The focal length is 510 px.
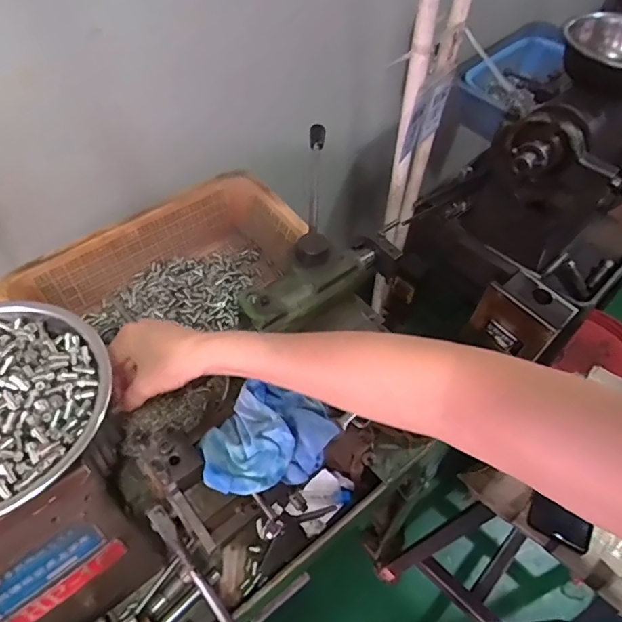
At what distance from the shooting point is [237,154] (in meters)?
0.941

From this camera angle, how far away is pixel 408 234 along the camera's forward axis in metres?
1.025

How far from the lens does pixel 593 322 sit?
1240 mm

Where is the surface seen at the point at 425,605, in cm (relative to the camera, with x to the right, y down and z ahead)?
(26.6, 68.6, 118.9)

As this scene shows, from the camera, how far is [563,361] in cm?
129.1

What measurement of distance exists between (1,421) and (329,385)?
22.7 cm

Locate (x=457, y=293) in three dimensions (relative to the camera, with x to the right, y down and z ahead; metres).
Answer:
(0.306, -0.036, 1.065)

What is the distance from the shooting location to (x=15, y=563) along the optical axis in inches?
16.50

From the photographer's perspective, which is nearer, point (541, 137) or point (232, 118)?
point (541, 137)

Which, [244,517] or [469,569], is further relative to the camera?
[469,569]

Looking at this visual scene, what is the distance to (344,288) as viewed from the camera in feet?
1.839

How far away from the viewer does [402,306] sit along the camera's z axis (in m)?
1.208

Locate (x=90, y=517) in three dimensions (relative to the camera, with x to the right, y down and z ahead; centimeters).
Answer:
(-19.6, 18.3, 45.3)

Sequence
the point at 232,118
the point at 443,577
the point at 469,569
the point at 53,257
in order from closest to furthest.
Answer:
the point at 53,257 → the point at 232,118 → the point at 443,577 → the point at 469,569

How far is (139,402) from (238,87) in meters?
0.624

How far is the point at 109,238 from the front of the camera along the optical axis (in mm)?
758

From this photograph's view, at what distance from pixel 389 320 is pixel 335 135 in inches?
18.46

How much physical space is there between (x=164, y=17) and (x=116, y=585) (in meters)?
0.833

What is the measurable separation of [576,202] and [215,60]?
669 mm

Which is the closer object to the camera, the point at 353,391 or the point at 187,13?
the point at 353,391

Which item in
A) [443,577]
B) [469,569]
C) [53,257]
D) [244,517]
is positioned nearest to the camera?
[244,517]

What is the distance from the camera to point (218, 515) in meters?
0.462

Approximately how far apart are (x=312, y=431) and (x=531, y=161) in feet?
1.764
